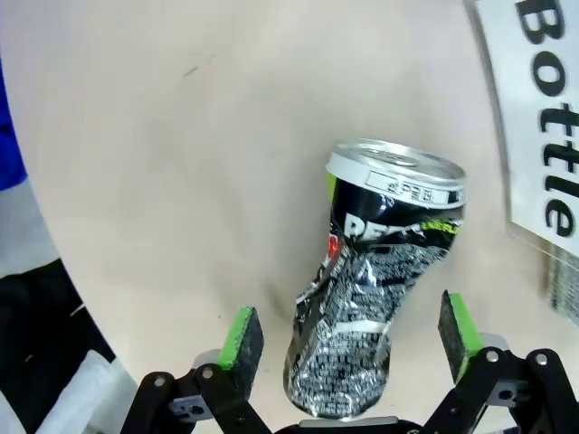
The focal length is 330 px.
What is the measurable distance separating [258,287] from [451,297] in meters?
0.108

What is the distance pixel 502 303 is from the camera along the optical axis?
16.4 cm

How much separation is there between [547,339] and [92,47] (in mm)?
352

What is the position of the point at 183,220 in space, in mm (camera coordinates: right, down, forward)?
(-61, -1, 182)

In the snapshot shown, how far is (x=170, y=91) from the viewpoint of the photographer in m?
0.155

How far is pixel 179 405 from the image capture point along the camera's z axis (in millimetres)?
90

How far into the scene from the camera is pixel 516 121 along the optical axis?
0.117 metres

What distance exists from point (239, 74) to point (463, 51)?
0.108 metres

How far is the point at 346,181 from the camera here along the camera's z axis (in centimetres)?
11.2

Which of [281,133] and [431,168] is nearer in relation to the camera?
[431,168]

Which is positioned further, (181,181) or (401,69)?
(181,181)

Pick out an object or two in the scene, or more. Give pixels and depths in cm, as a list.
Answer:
- crushed silver-grey can (380, 289): 12.2 cm

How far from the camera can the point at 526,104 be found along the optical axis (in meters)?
0.105

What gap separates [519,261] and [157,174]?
0.212 meters

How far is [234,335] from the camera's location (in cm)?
12.0

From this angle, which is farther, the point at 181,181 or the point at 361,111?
the point at 181,181

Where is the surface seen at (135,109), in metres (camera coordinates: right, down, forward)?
(-0.086, -0.063, 0.162)

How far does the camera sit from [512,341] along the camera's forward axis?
0.172 meters
